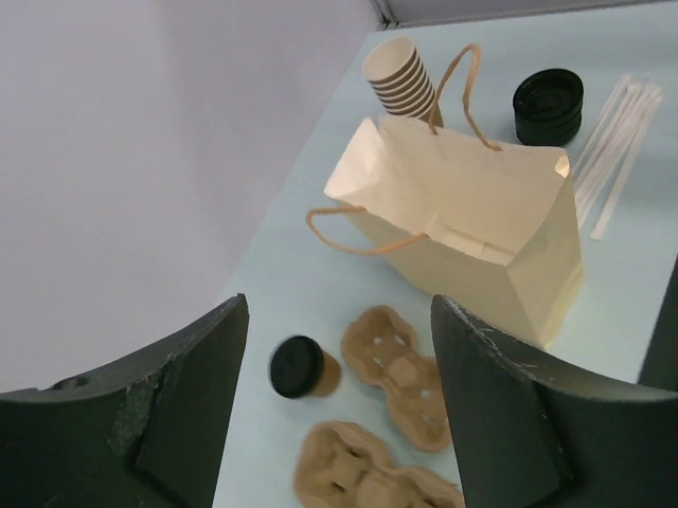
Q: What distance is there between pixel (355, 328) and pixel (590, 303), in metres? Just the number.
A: 0.314
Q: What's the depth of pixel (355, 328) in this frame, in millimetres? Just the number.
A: 621
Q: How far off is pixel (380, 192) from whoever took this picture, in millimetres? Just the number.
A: 493
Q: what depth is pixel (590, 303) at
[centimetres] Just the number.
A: 51.5
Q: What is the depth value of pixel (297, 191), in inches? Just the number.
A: 33.6
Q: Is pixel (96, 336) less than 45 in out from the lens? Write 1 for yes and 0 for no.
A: 1
